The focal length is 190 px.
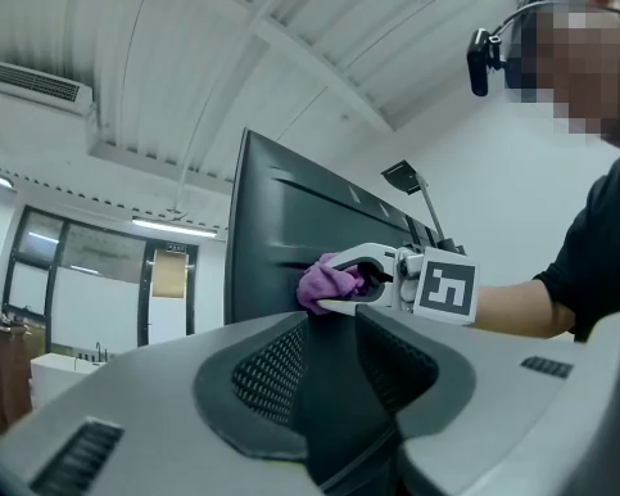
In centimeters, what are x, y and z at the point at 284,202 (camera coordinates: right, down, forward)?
(-4.1, -7.0, 29.6)

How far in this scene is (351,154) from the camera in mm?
1871

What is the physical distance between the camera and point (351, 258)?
0.26 meters

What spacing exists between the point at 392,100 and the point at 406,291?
72.49 inches

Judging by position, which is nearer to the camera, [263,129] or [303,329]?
[303,329]

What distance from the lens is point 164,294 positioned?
313.0 cm

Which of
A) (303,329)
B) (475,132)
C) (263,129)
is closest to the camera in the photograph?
(303,329)

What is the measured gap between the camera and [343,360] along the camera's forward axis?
0.27 m

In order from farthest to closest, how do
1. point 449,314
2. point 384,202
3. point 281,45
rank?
point 281,45, point 384,202, point 449,314

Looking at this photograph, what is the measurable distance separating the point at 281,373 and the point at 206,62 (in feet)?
5.76

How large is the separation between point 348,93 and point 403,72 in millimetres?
512

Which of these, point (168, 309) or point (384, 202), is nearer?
point (384, 202)

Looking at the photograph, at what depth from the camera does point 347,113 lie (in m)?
1.46

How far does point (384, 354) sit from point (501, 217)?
1465 millimetres

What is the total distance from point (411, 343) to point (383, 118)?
1.87 m

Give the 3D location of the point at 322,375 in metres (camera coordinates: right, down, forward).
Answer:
(0.014, 0.173, 0.245)

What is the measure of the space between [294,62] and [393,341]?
164.0cm

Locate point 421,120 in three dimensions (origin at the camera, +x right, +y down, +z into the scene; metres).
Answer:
(0.966, -1.102, 1.292)

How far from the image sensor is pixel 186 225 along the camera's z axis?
9.773ft

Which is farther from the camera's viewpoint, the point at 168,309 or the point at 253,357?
the point at 168,309

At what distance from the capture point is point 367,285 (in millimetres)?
267

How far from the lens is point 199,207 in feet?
8.76

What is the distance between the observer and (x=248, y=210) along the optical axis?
0.876 feet
